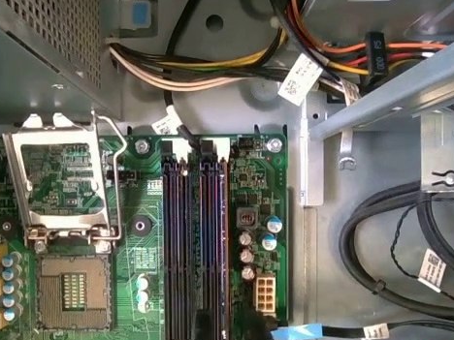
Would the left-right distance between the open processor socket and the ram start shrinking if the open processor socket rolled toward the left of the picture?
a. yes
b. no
b. no
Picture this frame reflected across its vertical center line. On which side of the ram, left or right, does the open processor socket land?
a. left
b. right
b. right
